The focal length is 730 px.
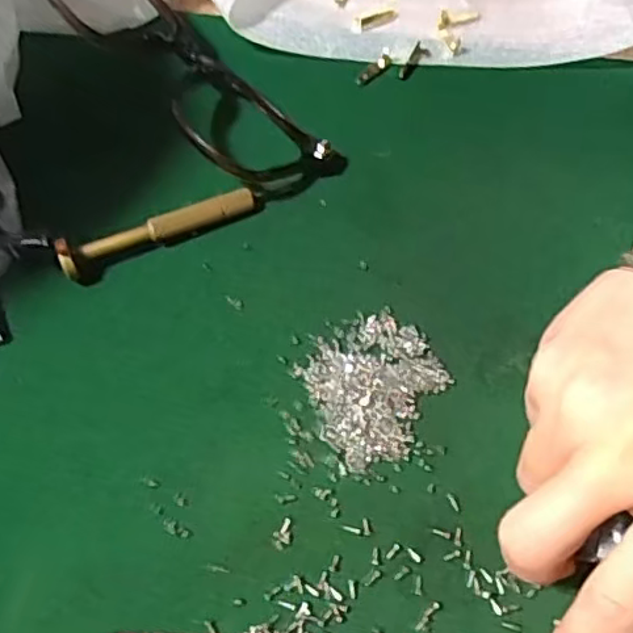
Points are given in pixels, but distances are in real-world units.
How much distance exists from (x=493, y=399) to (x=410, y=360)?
3.2 centimetres

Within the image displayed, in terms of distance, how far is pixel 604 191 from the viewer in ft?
0.95

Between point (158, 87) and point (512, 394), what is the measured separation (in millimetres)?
188

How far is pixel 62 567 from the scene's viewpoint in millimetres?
234

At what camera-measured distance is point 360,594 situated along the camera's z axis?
0.23m

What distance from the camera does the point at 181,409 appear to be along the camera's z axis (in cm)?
25.6

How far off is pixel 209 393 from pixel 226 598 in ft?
0.22

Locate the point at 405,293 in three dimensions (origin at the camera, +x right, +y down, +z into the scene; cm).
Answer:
(3.3, -0.9, 27.4)

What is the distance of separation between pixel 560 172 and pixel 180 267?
0.16 m

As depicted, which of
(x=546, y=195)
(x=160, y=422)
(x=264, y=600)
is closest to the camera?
(x=264, y=600)

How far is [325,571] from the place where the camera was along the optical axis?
23.2 centimetres

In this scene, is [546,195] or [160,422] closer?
[160,422]

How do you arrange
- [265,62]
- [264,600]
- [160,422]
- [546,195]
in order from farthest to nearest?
[265,62]
[546,195]
[160,422]
[264,600]

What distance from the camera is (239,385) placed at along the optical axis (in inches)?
10.23

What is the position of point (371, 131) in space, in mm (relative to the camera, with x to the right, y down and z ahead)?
(23, -77, 307)

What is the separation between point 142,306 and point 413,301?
100 millimetres

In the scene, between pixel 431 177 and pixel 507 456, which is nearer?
pixel 507 456

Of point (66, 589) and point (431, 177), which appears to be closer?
point (66, 589)

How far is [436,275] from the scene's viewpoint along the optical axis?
27.7 centimetres

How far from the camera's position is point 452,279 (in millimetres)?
276

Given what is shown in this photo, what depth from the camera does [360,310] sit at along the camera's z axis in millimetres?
272

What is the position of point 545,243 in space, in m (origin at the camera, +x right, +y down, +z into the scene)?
(0.089, -0.028, 0.280)

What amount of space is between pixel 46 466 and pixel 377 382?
4.52 inches
